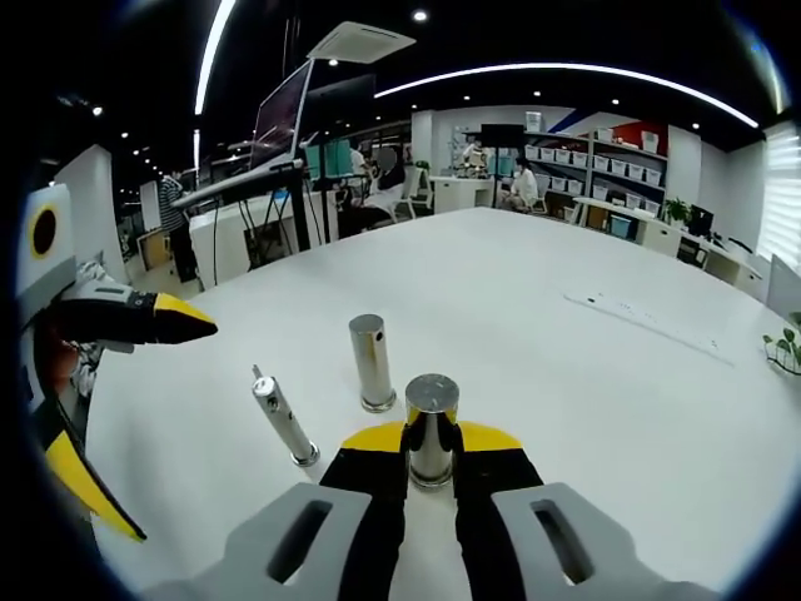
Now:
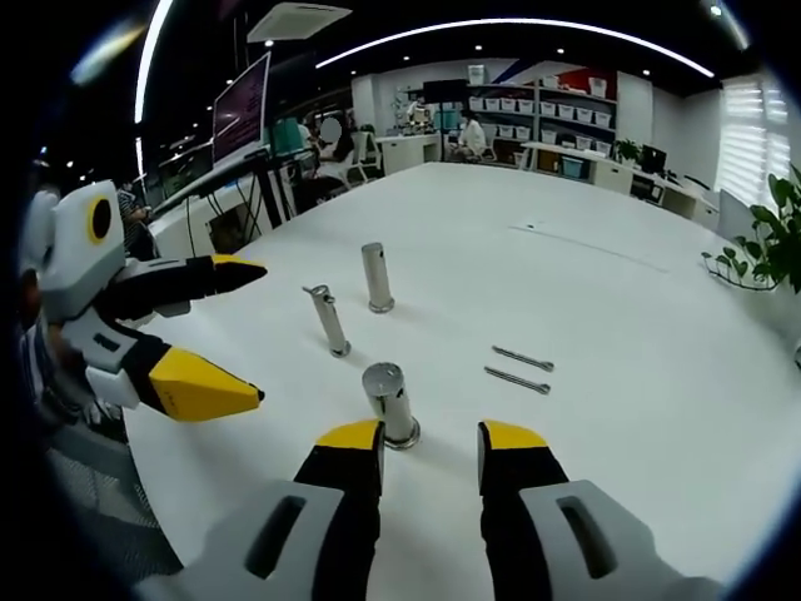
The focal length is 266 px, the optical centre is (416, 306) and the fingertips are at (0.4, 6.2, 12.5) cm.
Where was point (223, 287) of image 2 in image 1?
[165, 337]
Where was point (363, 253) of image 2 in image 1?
[351, 330]
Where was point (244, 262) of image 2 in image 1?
[188, 312]
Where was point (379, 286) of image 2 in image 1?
[378, 370]
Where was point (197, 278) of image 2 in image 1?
[136, 320]
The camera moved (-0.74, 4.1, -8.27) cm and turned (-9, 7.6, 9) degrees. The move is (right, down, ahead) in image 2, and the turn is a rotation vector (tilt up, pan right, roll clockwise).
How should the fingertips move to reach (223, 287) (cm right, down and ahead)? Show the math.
In image 1: (165, 337)
Lens distortion: too large to triangulate
Depth by eye ≈ 16.9 cm
Right of the camera ≈ -15.3 cm
Down from the camera ≈ -1.5 cm
Offset = (right, down, depth) − fingertips = (-15.3, -1.5, 16.9) − (0.4, 6.2, 12.5) = (-15.7, -7.7, 4.4) cm
Between the fingers? no
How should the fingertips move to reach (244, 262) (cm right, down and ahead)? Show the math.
In image 1: (188, 312)
Lens distortion: too large to triangulate
Depth by eye ≈ 17.2 cm
Right of the camera ≈ -13.3 cm
Down from the camera ≈ -3.4 cm
Offset = (right, down, depth) − fingertips = (-13.3, -3.4, 17.2) − (0.4, 6.2, 12.5) = (-13.7, -9.6, 4.7) cm
Between the fingers? no
